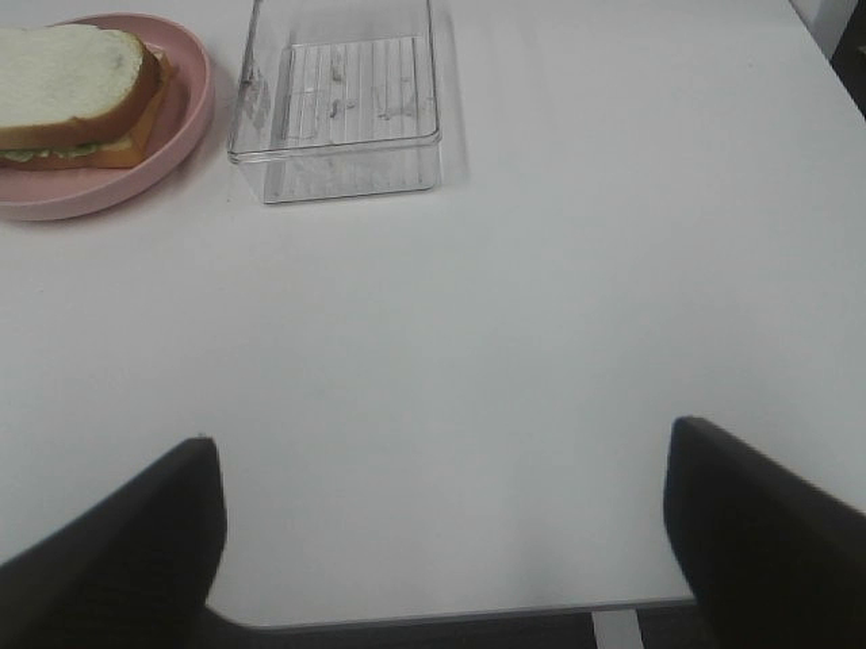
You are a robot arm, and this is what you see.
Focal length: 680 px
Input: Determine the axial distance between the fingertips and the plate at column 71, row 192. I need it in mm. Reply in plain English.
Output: Along the tool axis, the plate at column 71, row 192 sits beyond the tool tip by 365 millimetres.
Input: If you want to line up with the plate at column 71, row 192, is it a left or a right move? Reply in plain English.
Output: The plate at column 71, row 192 lies to the gripper's left.
